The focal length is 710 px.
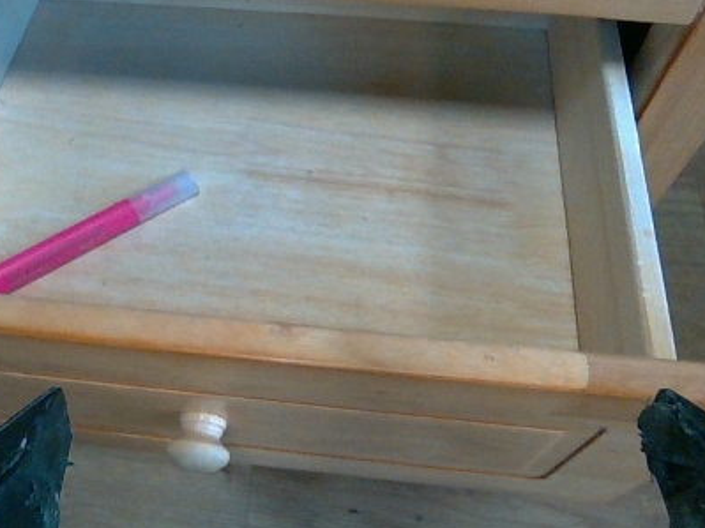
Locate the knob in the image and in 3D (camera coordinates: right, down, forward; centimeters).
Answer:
(200,438), at (-5.8, 6.7, 26.5)

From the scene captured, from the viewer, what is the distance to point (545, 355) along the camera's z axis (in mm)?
218

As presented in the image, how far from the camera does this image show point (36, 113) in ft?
1.27

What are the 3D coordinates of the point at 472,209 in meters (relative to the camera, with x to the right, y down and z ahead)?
(0.062, -0.029, 0.375)

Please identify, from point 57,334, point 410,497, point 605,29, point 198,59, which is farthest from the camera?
point 410,497

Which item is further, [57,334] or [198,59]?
[198,59]

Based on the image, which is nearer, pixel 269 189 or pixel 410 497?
pixel 269 189

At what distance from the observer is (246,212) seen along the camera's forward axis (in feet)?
1.20

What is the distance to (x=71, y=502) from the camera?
55.8 cm

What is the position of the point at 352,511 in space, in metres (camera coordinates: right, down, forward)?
(-0.001, 0.199, 0.573)

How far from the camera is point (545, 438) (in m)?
0.26

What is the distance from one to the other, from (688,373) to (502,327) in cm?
12.7

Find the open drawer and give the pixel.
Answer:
(253, 348)

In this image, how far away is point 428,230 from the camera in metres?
0.37

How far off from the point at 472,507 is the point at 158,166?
381 millimetres

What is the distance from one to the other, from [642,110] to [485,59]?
0.11 metres

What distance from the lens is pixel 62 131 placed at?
384 mm

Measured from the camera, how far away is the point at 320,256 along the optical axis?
357mm

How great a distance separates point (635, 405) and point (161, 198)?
241mm
